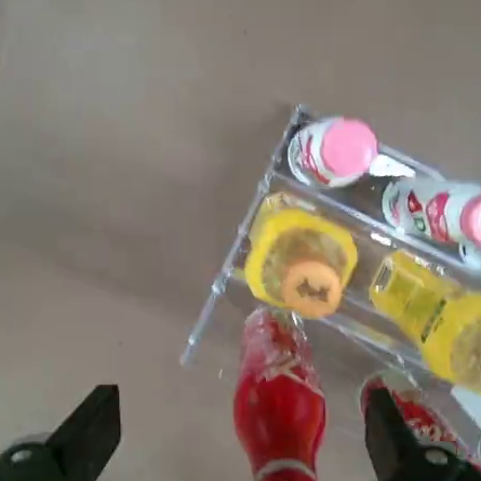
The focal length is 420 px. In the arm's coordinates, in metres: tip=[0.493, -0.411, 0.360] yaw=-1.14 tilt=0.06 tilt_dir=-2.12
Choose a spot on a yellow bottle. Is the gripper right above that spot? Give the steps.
Yellow bottle: at (473, 339)
Spot straight below the gripper: (255, 245)
Gap right in the picture: about 0.134 m
Gap up in the picture: about -0.018 m
Picture right, in the arm's axes = (cos(yaw), sin(yaw)) = (cos(-1.14), sin(-1.14)) = (0.418, -0.909)
Picture up, in the arm's axes = (-sin(yaw), cos(yaw)) = (0.909, 0.418)
Move = gap right * picture right + gap up * picture up = 0.134 * (0.418, -0.909) + (-0.018) * (0.909, 0.418) = (0.040, -0.129) m
New position = tip + move = (0.493, -0.411) + (0.040, -0.129) = (0.533, -0.540) m
Length of the move = sqrt(0.040^2 + (-0.129)^2) = 0.135 m
Lined up (within 0.02 m)? 0.135 >= 0.02, so no
